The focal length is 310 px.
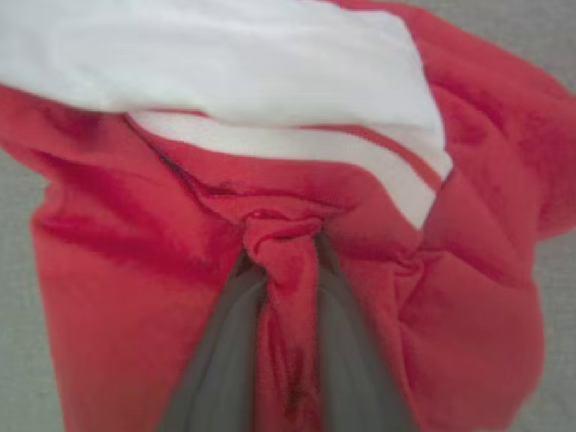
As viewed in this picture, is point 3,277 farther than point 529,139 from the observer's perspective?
Yes

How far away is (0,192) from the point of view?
14.2 centimetres

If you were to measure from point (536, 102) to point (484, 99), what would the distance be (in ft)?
0.055

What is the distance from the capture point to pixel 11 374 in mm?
145

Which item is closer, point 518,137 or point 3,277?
point 518,137

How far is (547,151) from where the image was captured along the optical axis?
9.9cm

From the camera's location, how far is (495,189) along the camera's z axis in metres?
0.095

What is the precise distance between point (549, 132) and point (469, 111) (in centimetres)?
2.7

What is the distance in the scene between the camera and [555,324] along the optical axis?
0.353 ft

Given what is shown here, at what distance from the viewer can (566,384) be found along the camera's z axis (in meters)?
0.108

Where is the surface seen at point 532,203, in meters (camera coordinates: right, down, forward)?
(0.080, -0.004, 0.097)

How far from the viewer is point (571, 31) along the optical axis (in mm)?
106

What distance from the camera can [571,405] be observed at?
0.108 meters

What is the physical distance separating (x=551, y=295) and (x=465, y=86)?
82 millimetres

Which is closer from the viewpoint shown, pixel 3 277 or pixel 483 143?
pixel 483 143

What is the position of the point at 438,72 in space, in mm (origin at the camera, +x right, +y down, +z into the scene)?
(53, -51, 104)

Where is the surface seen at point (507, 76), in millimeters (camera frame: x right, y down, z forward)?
(78, -49, 103)

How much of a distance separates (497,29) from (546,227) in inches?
2.98

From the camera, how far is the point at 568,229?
0.102m

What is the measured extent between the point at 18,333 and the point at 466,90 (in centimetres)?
21.5

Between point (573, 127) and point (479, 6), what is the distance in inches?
2.27
